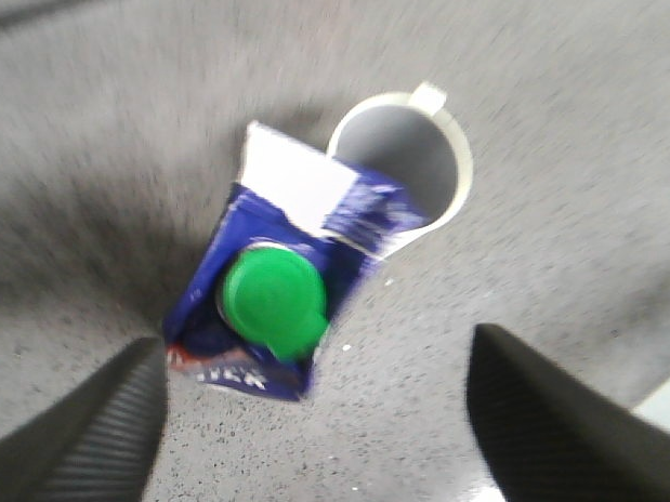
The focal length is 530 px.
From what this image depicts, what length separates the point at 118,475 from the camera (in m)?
0.087

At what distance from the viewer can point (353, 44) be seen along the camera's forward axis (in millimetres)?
438

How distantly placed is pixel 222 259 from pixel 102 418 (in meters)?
0.105

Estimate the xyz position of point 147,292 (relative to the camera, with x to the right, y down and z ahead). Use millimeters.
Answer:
(-126, 28, 361)

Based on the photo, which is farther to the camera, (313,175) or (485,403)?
(313,175)

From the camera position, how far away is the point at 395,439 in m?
0.369

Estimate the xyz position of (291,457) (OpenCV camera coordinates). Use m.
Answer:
(-0.028, 0.134, 0.354)

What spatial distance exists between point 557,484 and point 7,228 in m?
0.371

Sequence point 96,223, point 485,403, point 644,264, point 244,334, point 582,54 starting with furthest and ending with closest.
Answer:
point 582,54 → point 644,264 → point 96,223 → point 244,334 → point 485,403

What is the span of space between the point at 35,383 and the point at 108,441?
0.968ft

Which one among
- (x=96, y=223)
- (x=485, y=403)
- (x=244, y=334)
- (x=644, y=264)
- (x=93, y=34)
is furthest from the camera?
(x=644, y=264)

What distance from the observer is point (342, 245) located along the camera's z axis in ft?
0.636

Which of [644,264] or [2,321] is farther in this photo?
[644,264]

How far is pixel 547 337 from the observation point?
40.5 centimetres

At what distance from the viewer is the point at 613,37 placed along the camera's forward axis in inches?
19.14

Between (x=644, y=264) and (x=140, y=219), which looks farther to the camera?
(x=644, y=264)

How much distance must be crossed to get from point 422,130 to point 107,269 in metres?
0.228

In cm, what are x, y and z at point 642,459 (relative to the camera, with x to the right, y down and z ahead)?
(3.8, 2.6, 6.8)

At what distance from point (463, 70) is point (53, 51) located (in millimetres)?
324

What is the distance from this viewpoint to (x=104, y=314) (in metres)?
0.352

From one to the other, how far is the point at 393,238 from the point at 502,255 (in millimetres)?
247

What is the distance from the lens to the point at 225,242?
184mm

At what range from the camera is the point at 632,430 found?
0.245 ft
